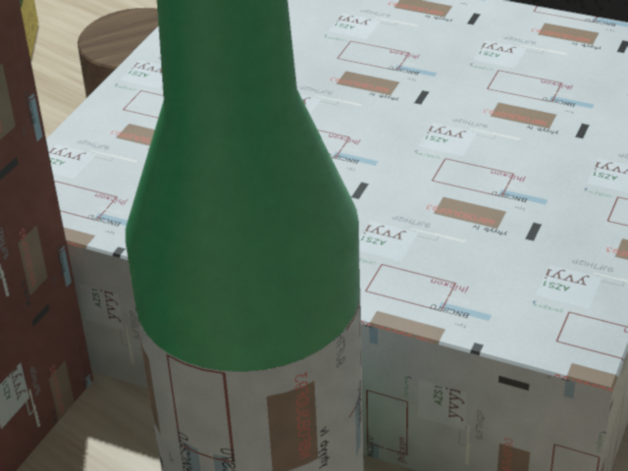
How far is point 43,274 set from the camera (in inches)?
17.58

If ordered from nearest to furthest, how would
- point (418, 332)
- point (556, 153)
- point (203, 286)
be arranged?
point (203, 286) → point (418, 332) → point (556, 153)

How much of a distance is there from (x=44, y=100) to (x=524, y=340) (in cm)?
31.5

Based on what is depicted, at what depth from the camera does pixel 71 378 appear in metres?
0.481

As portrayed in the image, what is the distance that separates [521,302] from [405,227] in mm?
53

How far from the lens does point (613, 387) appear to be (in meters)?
0.400

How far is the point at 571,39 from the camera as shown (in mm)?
550

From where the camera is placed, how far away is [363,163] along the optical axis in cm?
48.9

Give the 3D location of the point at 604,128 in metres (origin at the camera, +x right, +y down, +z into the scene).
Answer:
(0.108, -0.040, 0.501)

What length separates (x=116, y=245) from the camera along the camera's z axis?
45.7 cm

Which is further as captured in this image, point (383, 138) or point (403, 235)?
point (383, 138)

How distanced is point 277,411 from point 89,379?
164 mm

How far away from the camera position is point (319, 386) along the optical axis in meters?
0.349

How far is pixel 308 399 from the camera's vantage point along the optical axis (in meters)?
0.349

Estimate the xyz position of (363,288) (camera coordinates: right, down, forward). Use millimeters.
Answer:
(16, 17, 436)

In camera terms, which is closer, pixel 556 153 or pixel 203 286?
pixel 203 286

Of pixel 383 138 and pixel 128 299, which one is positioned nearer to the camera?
pixel 128 299

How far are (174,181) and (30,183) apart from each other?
0.123 metres

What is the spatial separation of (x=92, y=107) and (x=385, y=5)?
5.40 inches

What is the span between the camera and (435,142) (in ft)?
1.632

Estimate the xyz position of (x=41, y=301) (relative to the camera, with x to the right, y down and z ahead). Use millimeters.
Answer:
(-91, 22, 450)

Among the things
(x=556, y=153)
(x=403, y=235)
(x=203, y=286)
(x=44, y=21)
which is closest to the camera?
(x=203, y=286)

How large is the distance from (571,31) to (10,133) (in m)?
0.252
